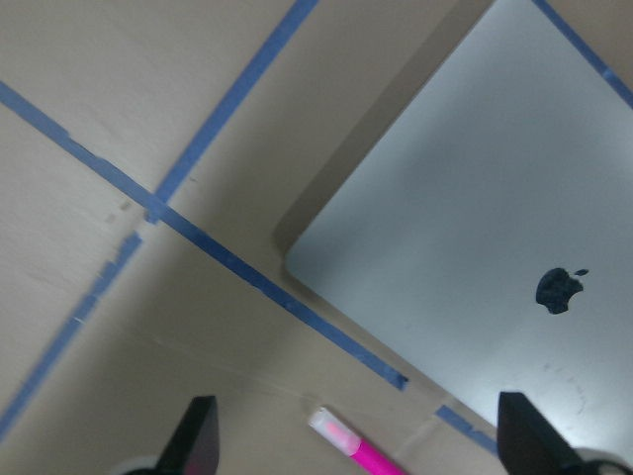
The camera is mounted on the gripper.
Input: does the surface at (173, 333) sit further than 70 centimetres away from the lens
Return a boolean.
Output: false
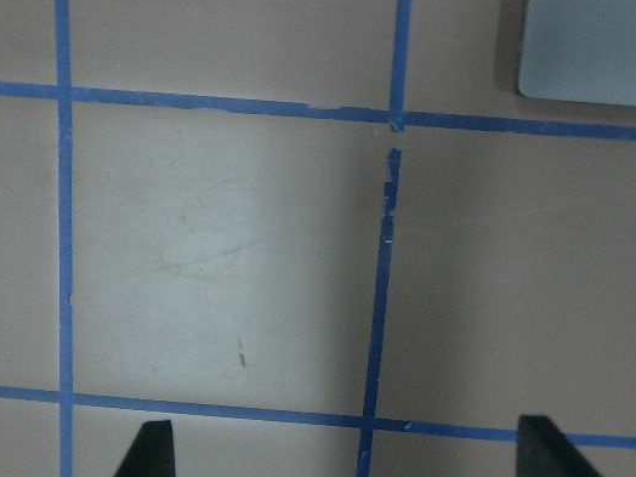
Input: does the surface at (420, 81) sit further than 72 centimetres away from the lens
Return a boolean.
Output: false
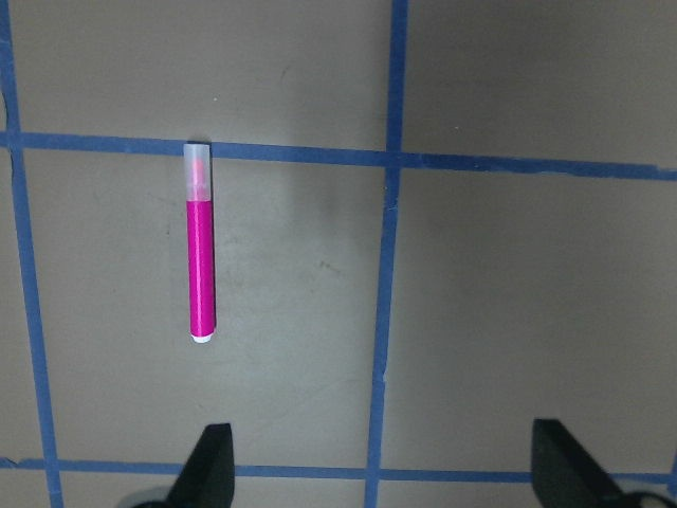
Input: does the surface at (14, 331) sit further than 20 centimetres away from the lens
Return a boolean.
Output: true
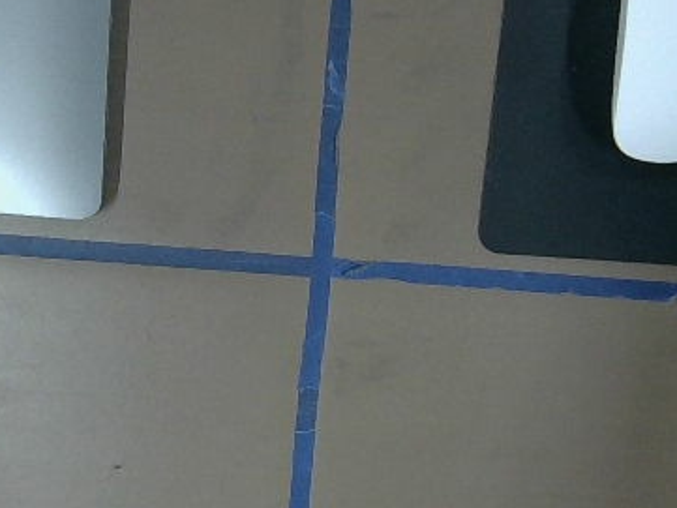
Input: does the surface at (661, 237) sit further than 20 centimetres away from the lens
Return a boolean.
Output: true
